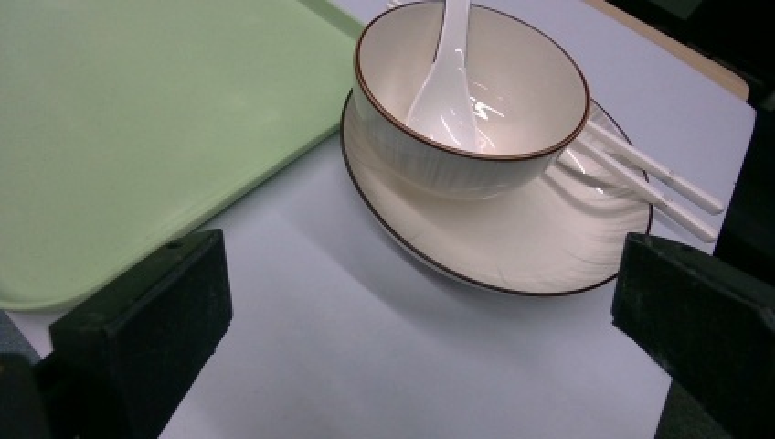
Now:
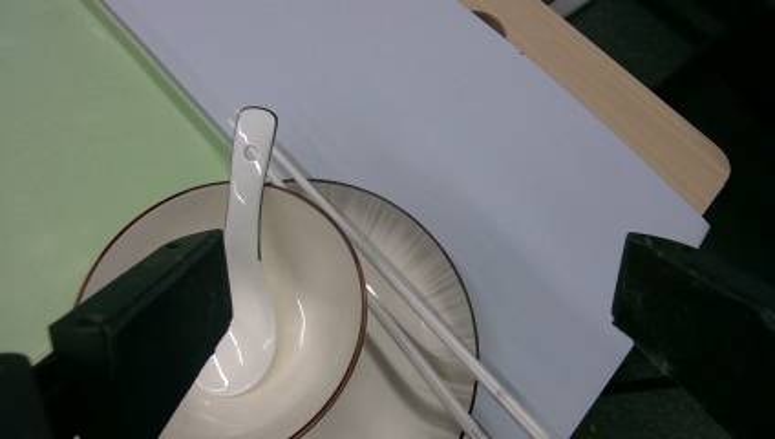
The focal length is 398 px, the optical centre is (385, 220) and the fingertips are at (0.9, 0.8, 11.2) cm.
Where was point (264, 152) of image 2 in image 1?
out of view
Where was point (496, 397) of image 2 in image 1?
[666, 179]
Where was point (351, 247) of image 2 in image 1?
[565, 53]
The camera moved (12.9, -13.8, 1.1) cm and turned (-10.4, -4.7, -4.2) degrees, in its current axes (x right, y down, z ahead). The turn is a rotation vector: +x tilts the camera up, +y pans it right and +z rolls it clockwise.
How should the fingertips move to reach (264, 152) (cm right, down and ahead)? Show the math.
In image 1: out of view, so can't triangulate
Depth ≈ 17.5 cm
Right of the camera = (x - centre x) * depth / focal length = (264 - 385) * 17.5 / 398 = -5.3 cm
Down from the camera = (y - centre y) * depth / focal length = (152 - 220) * 17.5 / 398 = -3.0 cm
From the fingertips = (right, down, depth) - fingertips = (-5.3, -3.0, 17.5) - (0.9, 0.8, 11.2) = (-6.2, -3.8, 6.3) cm
Between the fingers? no
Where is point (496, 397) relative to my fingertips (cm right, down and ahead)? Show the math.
In image 1: (666, 179)
Lens distortion: small
Corrected for the turn = (666, 179) rotated by (10.4, 4.7, 4.2) degrees = (734, 123)
Parallax in y = 123 - 397 = -274 px
Pixels from centre = 123 - 220 = -97 px
Depth = (focal length * move down - pixels from centre * move ahead) / parallax = (398 * (-13.8) - (-97) * 1.1) / (-274) = (-5492.4 - (-106.7)) / (-274) = -5385.7 / (-274) = 19.7 cm
Right of the camera = (x - centre x) * depth / focal length = (496 - 385) * 19.7 / 398 = 5.5 cm
Down from the camera = (y - centre y) * depth / focal length = (397 - 220) * 19.7 / 398 = 8.8 cm
From the fingertips = (right, down, depth) - fingertips = (5.5, 8.8, 19.7) - (0.9, 0.8, 11.2) = (4.6, 8.0, 8.5) cm
Between the fingers? no
